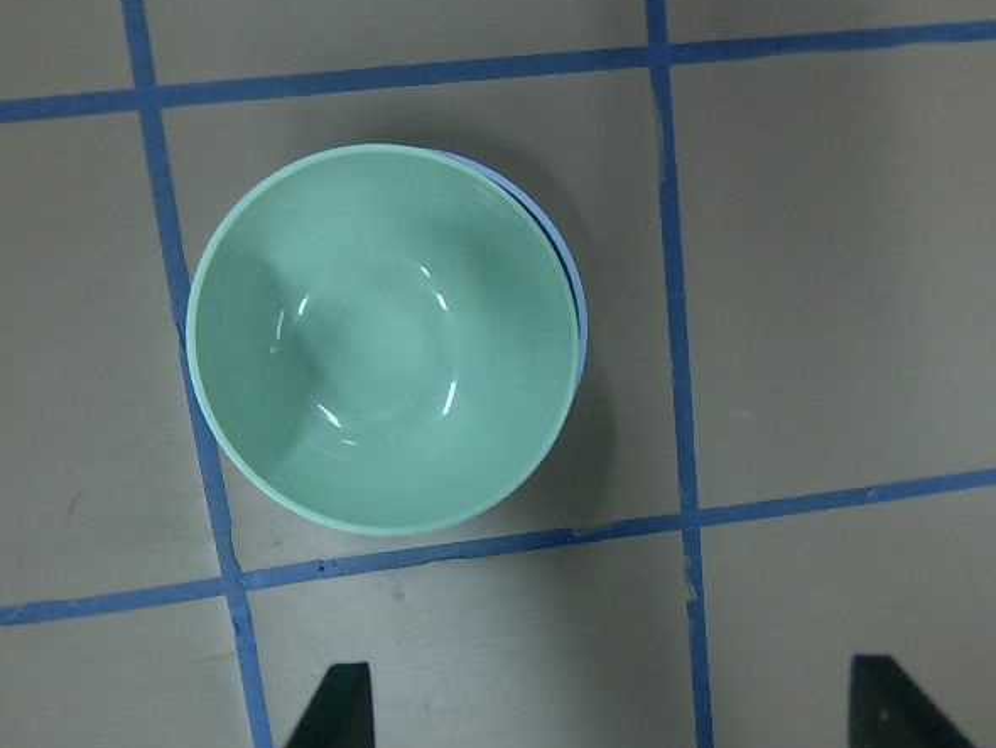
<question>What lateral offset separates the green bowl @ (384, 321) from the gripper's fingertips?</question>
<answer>9.1 cm to the left</answer>
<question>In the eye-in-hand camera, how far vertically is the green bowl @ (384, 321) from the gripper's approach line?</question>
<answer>6.9 cm up</answer>
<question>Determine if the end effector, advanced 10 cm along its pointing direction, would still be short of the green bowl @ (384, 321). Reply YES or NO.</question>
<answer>YES</answer>
